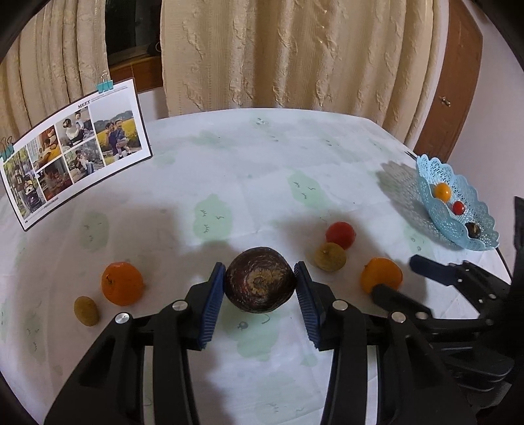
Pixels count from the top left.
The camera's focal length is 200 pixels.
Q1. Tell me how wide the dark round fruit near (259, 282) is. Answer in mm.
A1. I'd say 40 mm.

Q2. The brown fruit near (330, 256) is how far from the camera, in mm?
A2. 164 mm, roughly.

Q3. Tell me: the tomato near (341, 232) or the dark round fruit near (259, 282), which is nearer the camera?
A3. The dark round fruit.

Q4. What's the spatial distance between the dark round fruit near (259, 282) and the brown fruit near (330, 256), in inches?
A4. About 3.3 in apart.

